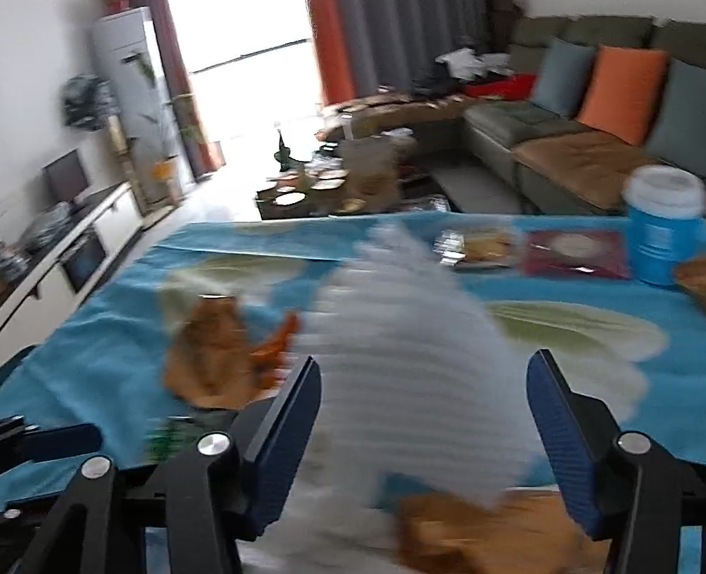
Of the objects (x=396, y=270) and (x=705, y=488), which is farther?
(x=396, y=270)

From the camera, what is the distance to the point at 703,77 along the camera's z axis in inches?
35.25

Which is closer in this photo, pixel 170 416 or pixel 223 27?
pixel 170 416

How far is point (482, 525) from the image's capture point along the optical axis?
14.2cm

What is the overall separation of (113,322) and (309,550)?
1.012ft

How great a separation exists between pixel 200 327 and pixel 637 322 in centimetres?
27.5

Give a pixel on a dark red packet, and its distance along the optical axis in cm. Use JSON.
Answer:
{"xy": [576, 253], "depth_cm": 28.8}

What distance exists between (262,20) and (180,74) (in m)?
0.864

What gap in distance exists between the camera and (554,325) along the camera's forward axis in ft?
0.783

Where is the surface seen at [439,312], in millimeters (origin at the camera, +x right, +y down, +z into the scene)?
(33, 10, 161)

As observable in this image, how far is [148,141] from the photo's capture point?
2.992 m

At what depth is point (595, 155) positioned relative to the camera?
1.248 meters

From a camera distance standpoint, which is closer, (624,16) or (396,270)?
(396,270)

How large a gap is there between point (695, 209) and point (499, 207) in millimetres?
1682

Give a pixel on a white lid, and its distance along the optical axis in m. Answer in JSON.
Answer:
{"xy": [667, 190], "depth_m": 0.213}

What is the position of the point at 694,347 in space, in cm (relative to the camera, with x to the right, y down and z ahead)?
(19.5, 3.9, 18.6)

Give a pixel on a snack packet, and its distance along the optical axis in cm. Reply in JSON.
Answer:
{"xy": [476, 246], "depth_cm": 32.3}

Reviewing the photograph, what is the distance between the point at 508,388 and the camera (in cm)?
15.8

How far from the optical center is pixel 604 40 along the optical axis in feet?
5.013

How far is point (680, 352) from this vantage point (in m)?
0.188
